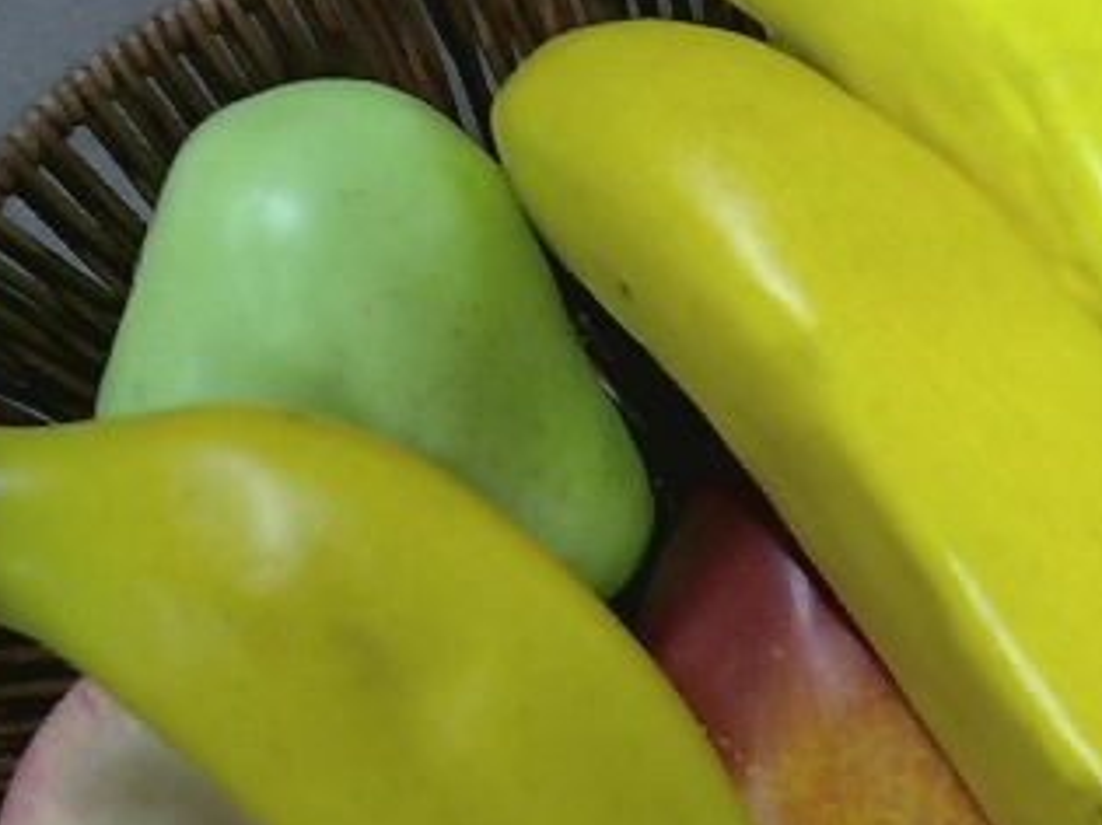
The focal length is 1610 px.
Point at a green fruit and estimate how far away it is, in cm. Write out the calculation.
Pixel: (344, 267)
Opposite edges: (156, 219), (597, 376)
Span in pixels = sqrt((597 - 156)^2 + (376 - 219)^2) = 468 px
True span: about 6.5 cm
Depth = focal length * true span / span in pixels = 1610 * 6.5 / 468 = 22.4 cm
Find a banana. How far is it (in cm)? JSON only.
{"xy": [981, 477], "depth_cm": 17.7}
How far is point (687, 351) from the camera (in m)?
0.20
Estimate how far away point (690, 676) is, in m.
0.21
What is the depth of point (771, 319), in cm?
18.2
